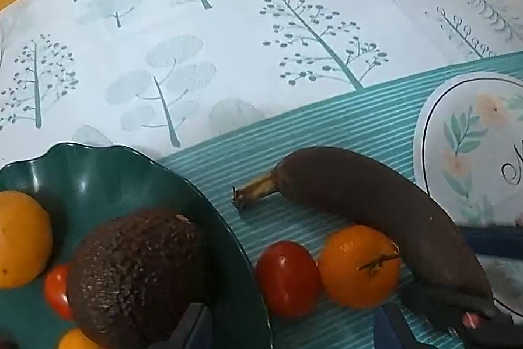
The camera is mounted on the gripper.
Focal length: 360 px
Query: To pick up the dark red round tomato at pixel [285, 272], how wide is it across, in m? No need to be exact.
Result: My estimate is 0.03 m.
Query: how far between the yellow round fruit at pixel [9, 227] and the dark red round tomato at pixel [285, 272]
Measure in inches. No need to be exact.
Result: My estimate is 6 in.
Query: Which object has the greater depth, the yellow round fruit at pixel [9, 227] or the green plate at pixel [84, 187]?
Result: The green plate is the farther one.
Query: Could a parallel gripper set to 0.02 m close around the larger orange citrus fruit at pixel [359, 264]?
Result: No.
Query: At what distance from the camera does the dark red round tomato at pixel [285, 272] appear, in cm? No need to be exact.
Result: Approximately 16 cm.
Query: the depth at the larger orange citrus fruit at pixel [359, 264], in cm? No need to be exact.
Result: Depth: 15 cm.
